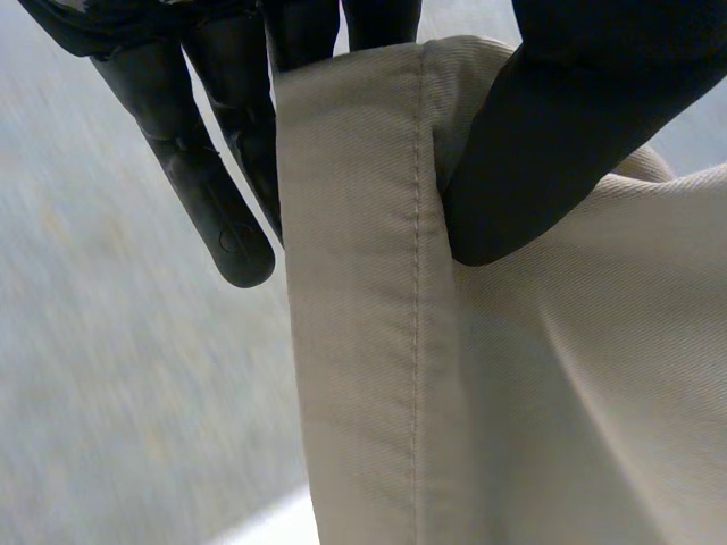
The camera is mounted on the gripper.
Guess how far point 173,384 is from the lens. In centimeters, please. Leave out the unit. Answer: 55.2
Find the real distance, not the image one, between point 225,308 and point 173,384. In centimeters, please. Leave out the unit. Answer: 11.2
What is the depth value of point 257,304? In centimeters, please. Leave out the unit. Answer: 58.5
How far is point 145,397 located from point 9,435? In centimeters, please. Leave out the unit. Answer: 14.4
